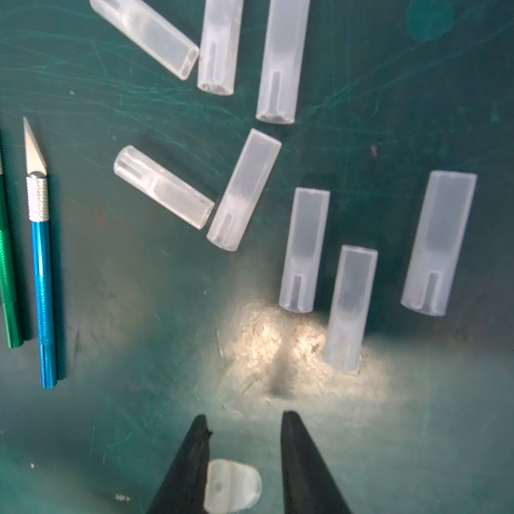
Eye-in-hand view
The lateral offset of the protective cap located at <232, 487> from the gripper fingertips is 0.4 centimeters to the left.
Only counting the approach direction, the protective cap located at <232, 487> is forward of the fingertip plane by 3.0 centimeters.
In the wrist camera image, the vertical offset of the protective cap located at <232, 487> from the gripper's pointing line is 7.9 centimeters down.
